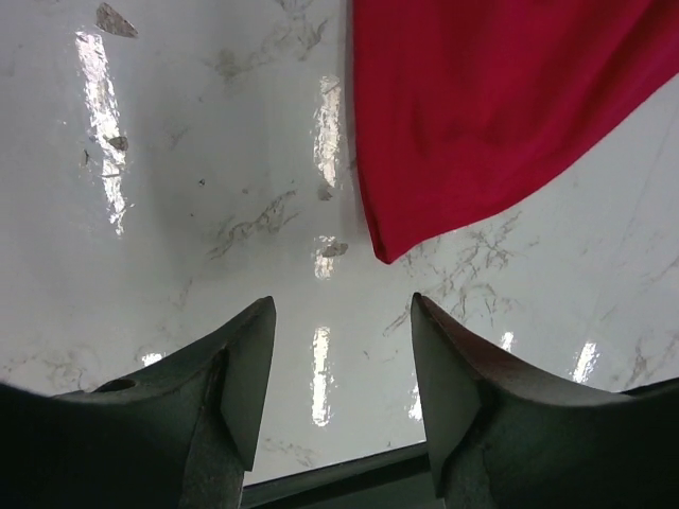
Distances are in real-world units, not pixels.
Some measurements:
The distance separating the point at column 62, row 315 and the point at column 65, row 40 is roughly 9.2 centimeters.
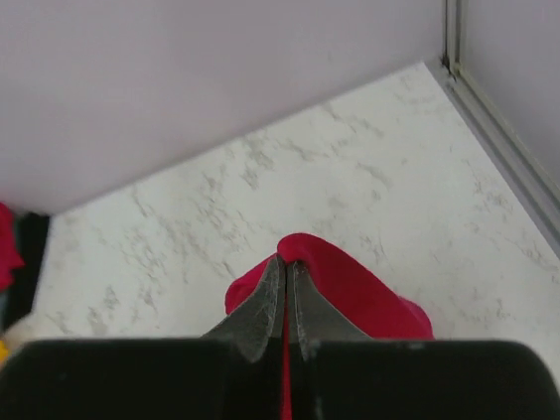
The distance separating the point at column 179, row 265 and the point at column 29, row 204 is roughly 39.7 centimeters.
